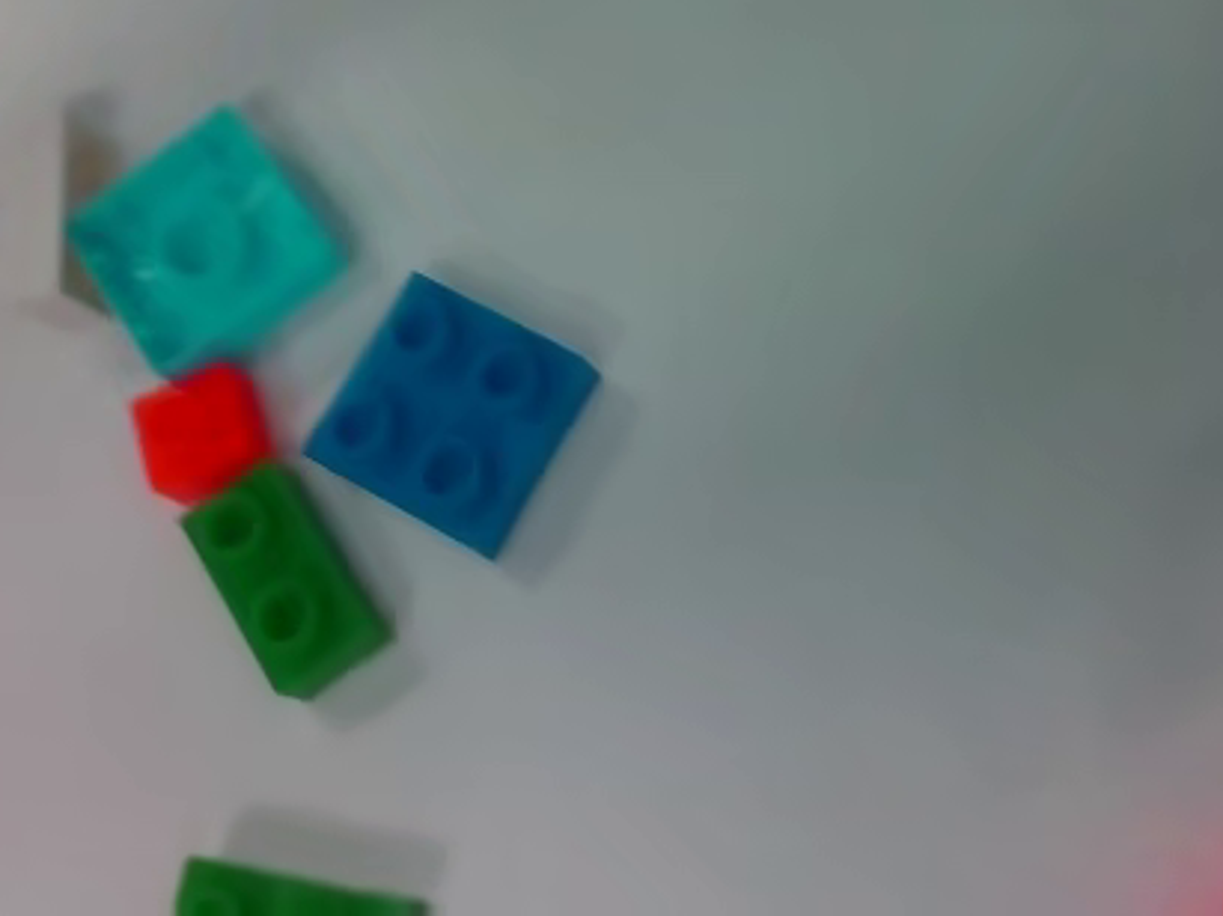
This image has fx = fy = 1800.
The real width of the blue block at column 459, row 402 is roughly 3.2 cm.
